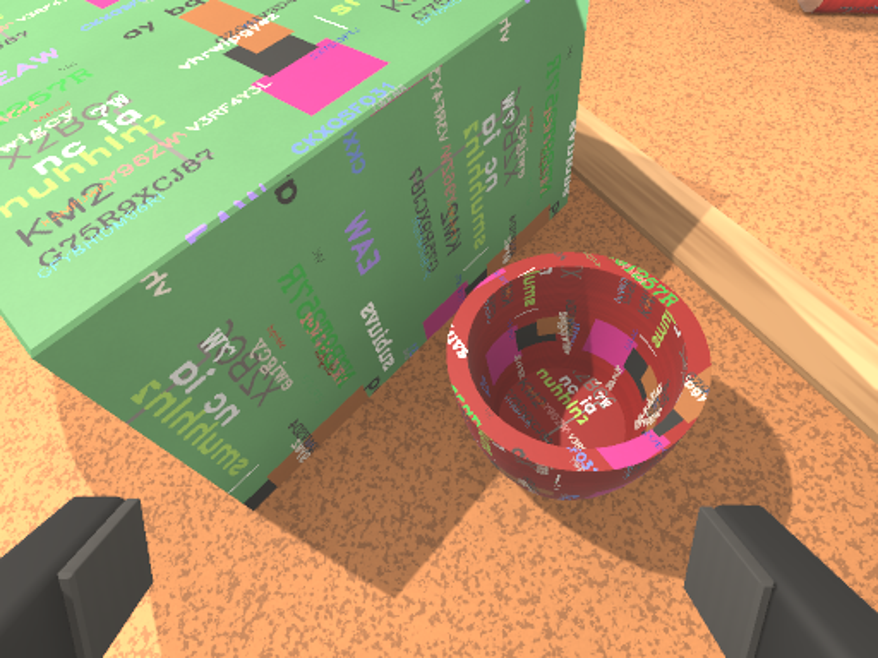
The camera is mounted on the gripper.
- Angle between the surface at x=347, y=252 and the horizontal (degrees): 90
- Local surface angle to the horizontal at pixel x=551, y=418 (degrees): 0
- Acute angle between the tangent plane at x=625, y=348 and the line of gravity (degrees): 10
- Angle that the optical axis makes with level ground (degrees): 55
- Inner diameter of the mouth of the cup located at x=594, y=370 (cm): 5
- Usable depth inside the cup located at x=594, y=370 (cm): 4
